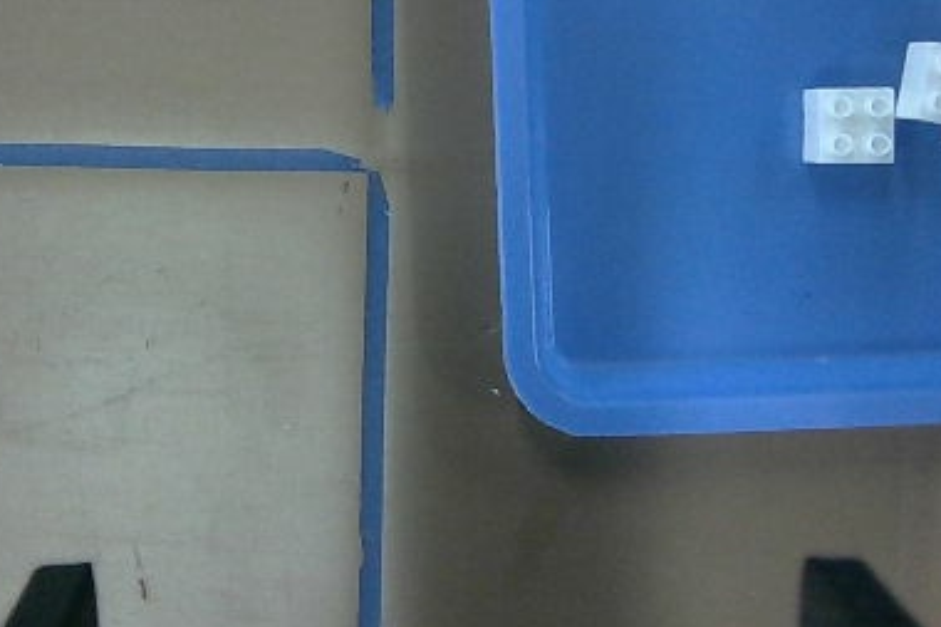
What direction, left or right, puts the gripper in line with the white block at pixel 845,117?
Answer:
Right.
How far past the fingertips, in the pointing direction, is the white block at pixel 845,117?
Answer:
33.0 cm along the approach axis.
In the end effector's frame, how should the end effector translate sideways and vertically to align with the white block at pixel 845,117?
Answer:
It's 19.1 cm right and 4.1 cm up.
